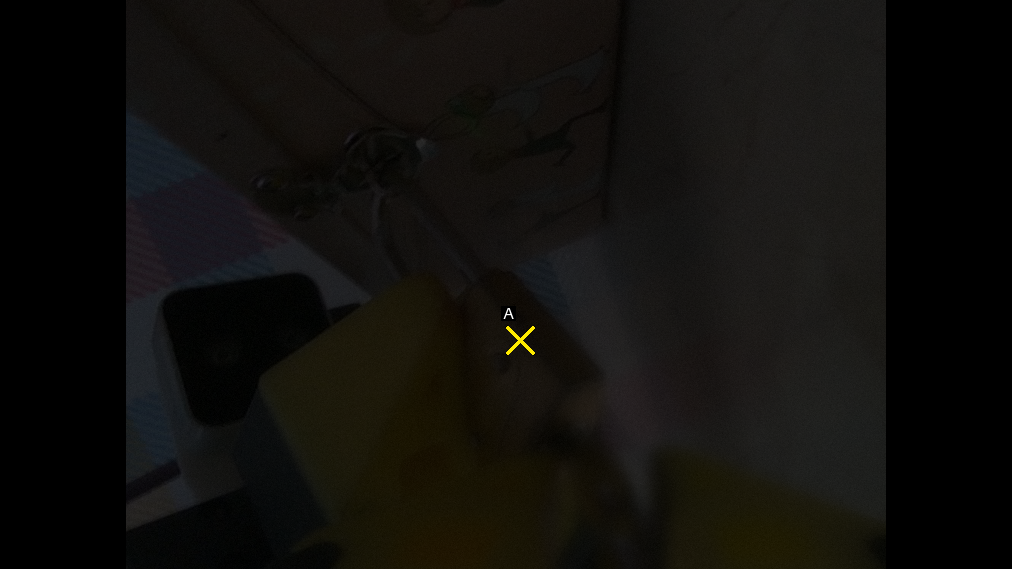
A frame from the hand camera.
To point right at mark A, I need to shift 1cm to the left and 2cm up.
